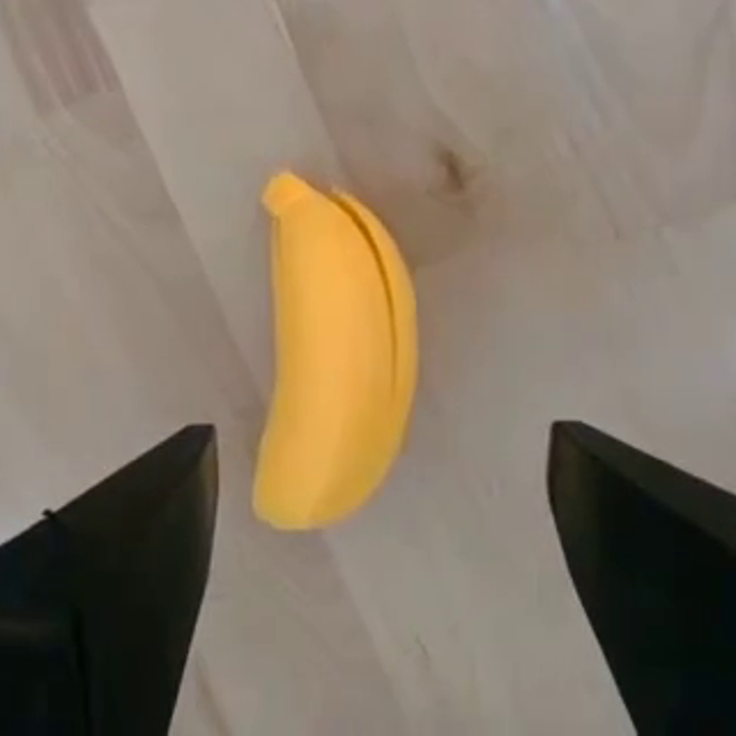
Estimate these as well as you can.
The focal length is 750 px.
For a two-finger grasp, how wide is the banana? 1.4 inches.
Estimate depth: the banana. 7.0 inches.
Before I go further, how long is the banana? 3.4 inches.
